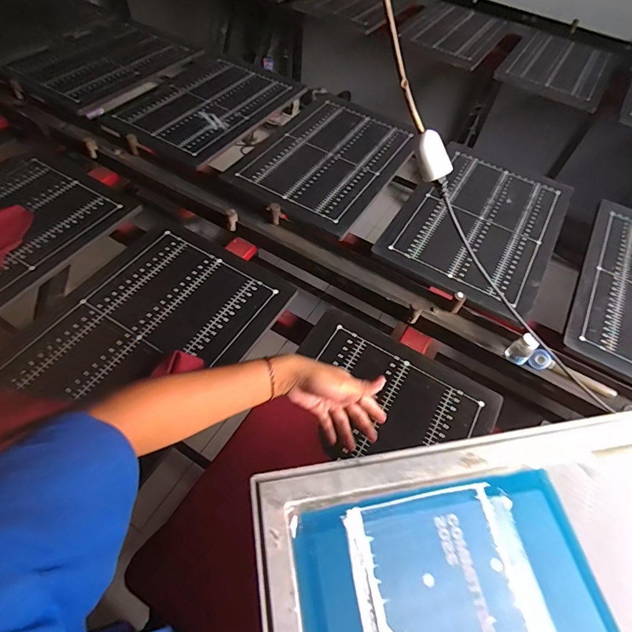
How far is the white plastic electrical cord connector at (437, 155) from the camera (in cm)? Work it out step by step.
Endpoints: (424, 131), (440, 179)
Actual span: about 7.5 cm
Apparent span = sqrt((440 - 424)^2 + (179 - 131)^2) = 51 px
Focal length: about 390 px
Depth = focal length * actual span / apparent span = 390 * 7.5 / 51 = 57.4 cm
